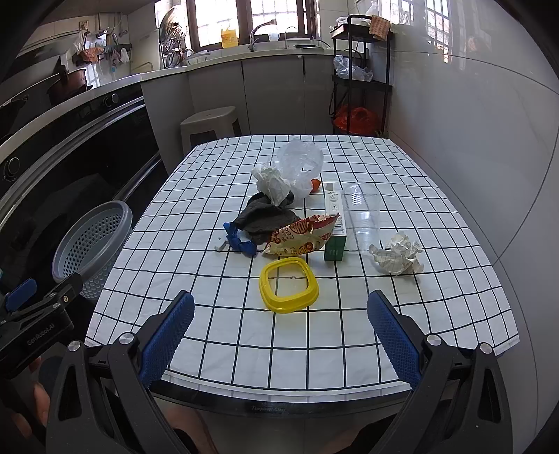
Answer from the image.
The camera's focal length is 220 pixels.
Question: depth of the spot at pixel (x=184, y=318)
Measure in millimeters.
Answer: About 96 millimeters

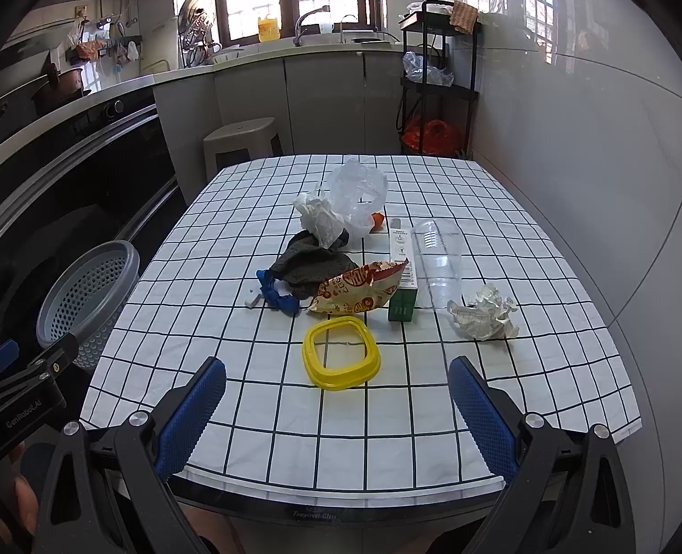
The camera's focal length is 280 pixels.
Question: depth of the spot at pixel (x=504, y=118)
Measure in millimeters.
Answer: About 612 millimeters

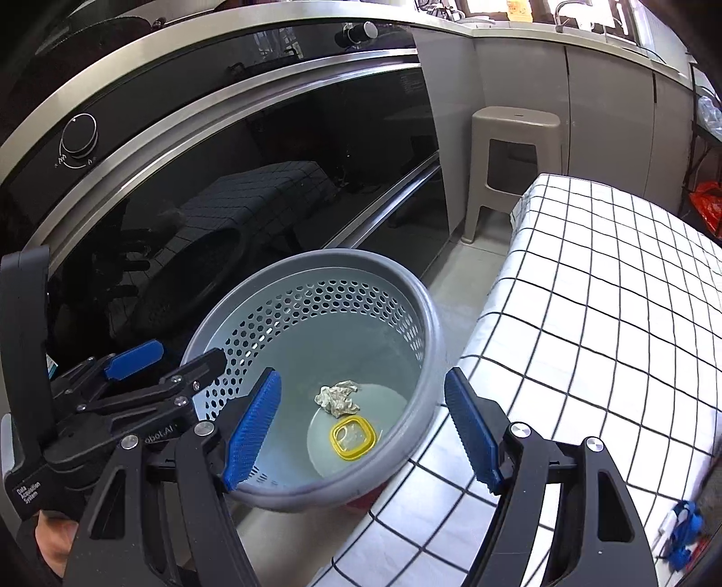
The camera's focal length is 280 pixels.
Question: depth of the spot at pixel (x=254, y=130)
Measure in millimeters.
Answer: About 279 millimeters

